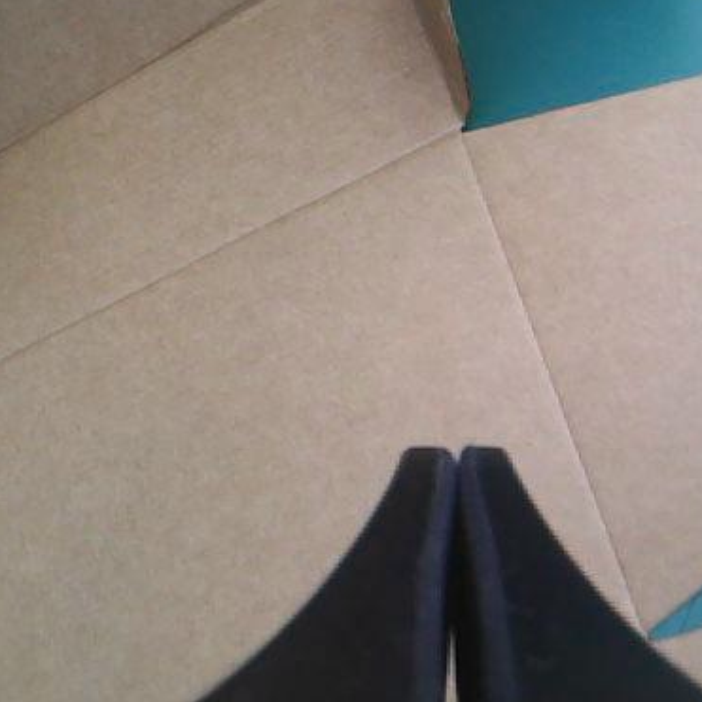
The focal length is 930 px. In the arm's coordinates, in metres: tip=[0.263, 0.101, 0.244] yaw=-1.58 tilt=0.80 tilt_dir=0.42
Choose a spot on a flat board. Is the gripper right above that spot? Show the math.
Flat board: pixel (184, 237)
Where the gripper would land: (670, 569)
Error right in the picture ≈ -0.184 m
Error up in the picture ≈ 0.124 m
Picture right, in the arm's axes = (cos(yaw), sin(yaw)) = (cos(-1.58), sin(-1.58)) = (-0.009, -1.000)
Picture up, in the arm's axes = (-sin(yaw), cos(yaw)) = (1.000, -0.009)
Move = error right · picture right + error up · picture up = -0.184 · (-0.009, -1.000) + 0.124 · (1.000, -0.009) = (0.126, 0.183) m
New position = tip + move = (0.263, 0.101) + (0.126, 0.183) = (0.389, 0.284) m
Length of the move = √(0.126² + 0.183²) = 0.222 m
Lined up (within 0.02 m)? 0.222 ≥ 0.02, so no
